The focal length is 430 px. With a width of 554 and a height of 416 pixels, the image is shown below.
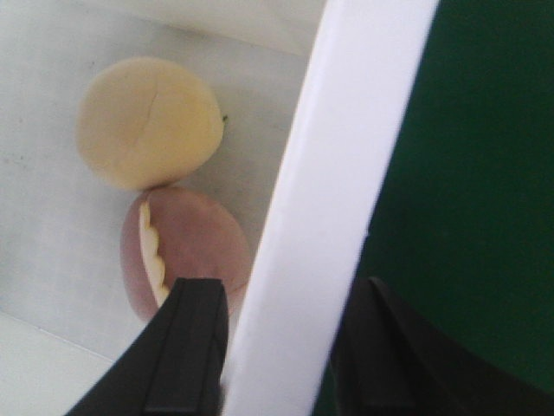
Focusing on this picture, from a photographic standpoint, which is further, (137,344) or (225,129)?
(225,129)

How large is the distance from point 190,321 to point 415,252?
0.223 m

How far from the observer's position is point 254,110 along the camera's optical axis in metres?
0.290

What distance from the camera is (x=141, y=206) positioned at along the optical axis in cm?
23.0

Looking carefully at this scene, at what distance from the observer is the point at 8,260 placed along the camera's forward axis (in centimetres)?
32.5

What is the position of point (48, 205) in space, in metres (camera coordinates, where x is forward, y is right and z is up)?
(0.319, -0.169, -0.008)

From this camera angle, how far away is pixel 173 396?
70 mm

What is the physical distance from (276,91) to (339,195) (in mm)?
222

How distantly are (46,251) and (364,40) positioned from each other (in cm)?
31.6

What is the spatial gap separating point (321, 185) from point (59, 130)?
0.969 feet

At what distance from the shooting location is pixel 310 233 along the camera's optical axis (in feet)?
0.252

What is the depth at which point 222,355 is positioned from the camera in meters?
0.088

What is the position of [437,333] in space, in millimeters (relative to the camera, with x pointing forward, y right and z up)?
(84, 30, -26)

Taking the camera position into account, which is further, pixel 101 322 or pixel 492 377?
pixel 101 322

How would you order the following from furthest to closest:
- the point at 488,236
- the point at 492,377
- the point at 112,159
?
the point at 488,236 → the point at 112,159 → the point at 492,377

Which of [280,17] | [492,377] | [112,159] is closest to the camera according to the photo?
[492,377]

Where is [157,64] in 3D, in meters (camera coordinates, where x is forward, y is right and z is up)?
(0.237, -0.067, 0.071)

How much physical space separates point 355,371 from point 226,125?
23.4cm

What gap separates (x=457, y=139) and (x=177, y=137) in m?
0.178

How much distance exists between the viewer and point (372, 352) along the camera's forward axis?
0.082 meters

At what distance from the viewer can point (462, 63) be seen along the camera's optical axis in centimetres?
28.6

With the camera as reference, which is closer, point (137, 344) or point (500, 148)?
point (137, 344)

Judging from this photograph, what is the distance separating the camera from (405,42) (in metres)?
0.075
